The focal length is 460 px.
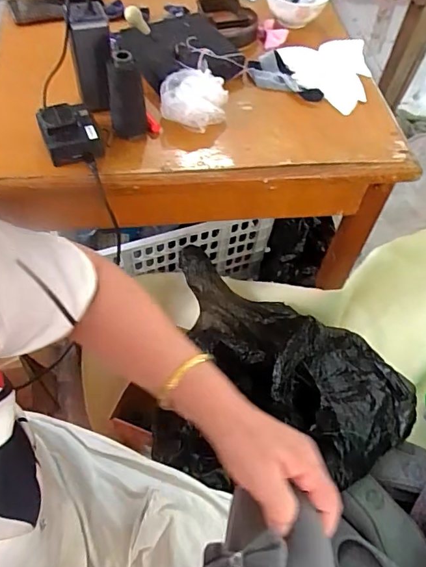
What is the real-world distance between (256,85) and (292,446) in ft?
1.921

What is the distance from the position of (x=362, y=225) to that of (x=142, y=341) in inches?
20.30

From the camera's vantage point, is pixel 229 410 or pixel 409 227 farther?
pixel 409 227

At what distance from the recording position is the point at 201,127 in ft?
2.139

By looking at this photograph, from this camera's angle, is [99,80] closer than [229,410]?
No

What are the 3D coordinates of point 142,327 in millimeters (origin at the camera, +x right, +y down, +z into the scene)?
(-63, 39, 411)

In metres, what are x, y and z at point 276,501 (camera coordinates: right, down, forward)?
(0.047, 0.164, 0.343)

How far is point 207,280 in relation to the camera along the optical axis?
0.960m

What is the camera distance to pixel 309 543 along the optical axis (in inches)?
13.74

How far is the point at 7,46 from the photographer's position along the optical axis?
0.808m

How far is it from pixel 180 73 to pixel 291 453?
1.794 feet

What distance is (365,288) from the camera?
1.090 meters

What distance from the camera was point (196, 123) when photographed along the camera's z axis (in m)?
0.649

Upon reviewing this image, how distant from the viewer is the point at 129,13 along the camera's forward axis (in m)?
0.704

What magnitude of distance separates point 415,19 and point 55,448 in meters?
1.285

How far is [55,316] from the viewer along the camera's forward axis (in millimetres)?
362

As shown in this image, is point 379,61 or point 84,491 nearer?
point 84,491

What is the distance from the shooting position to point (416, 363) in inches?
43.56

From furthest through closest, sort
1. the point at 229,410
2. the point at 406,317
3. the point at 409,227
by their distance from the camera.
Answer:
the point at 409,227, the point at 406,317, the point at 229,410

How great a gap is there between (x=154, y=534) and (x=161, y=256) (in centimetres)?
63.6

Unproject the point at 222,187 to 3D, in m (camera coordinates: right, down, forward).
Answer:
(0.014, -0.135, 0.641)

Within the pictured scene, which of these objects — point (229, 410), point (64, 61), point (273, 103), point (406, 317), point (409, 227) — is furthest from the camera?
point (409, 227)

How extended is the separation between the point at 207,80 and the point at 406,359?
31.79 inches
